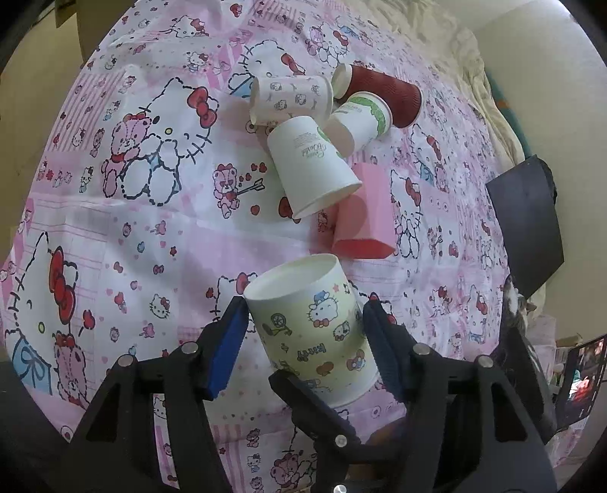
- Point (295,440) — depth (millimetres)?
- 177 millimeters
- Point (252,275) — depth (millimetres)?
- 204 millimeters
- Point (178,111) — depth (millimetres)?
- 172 millimeters
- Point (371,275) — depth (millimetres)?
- 276 millimeters
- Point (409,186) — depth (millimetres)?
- 349 millimeters
